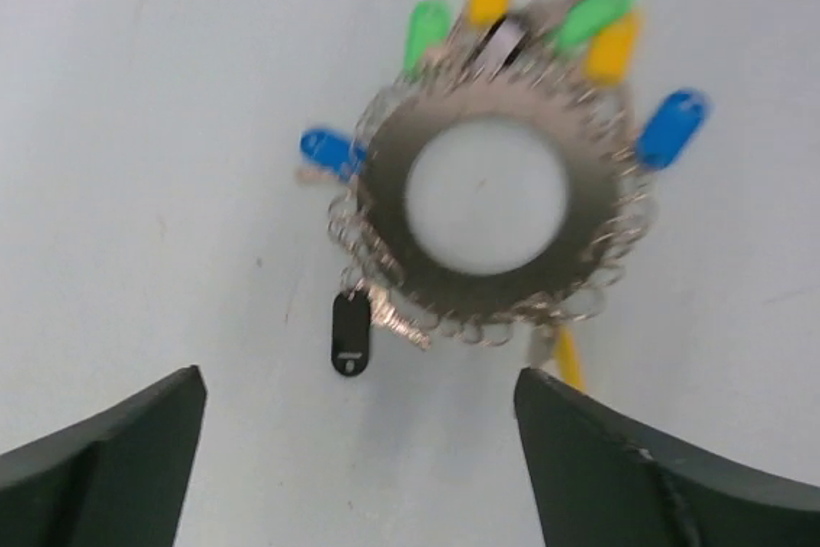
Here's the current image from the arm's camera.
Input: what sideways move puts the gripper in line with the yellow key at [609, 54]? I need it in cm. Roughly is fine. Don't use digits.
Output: Right: fourteen centimetres.
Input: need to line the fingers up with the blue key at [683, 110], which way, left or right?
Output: Right.
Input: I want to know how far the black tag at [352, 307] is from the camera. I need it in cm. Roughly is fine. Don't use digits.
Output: Thirty-two centimetres.
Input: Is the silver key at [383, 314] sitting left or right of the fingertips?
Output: Right.
